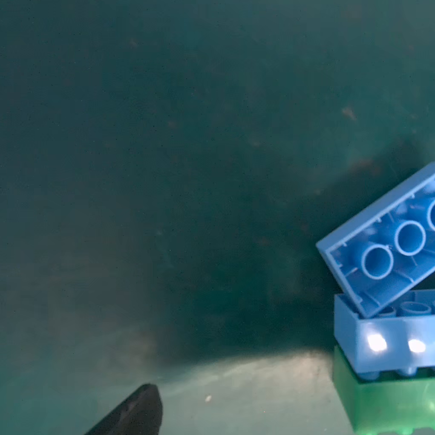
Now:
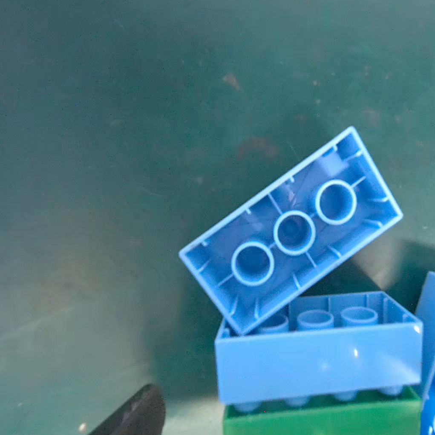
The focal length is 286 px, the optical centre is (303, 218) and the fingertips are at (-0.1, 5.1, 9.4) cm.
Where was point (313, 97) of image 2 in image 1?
[411, 128]
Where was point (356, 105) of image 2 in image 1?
out of view
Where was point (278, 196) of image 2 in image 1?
[398, 208]
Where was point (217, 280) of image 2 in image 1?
[345, 274]
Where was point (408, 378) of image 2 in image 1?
out of view
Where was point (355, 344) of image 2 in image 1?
out of view
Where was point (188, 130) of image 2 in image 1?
[312, 152]
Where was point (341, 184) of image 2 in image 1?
out of view
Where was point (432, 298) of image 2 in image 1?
out of view
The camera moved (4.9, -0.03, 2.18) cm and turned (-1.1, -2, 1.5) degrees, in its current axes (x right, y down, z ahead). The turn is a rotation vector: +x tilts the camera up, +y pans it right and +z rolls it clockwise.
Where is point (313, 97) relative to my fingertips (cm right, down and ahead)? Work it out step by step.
In image 1: (411, 128)
Lens distortion: small
Corrected for the turn = (411, 128) rotated by (1.1, 2, -1.5) degrees = (421, 118)
Shift in x = 421 - 313 = 108 px
Pixels from centre = 421 - 303 = 118 px
Depth = (focal length * move right - pixels from centre * move ahead) / shift = (286 * 4.9 - 118 * 2.18) / 108 = (1401.4 - 257.24) / 108 = 1144.16 / 108 = 10.6 cm
Right of the camera: about 0.4 cm
Down from the camera: about -4.2 cm
From the fingertips = (right, down, depth) - fingertips = (0.4, -4.2, 10.6) - (-0.1, 5.1, 9.4) = (0.5, -9.3, 1.2) cm
Would the fingertips close on that exact spot? no
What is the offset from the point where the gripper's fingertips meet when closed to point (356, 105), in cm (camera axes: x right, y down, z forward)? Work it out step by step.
In image 1: out of view, so can't triangulate
Depth by eye: about 10.9 cm
Right of the camera: about 2.0 cm
Down from the camera: about -4.0 cm
From the fingertips = (right, down, depth) - fingertips = (2.0, -4.0, 10.9) - (-0.1, 5.1, 9.4) = (2.1, -9.1, 1.5) cm
Would the fingertips close on that exact spot? no
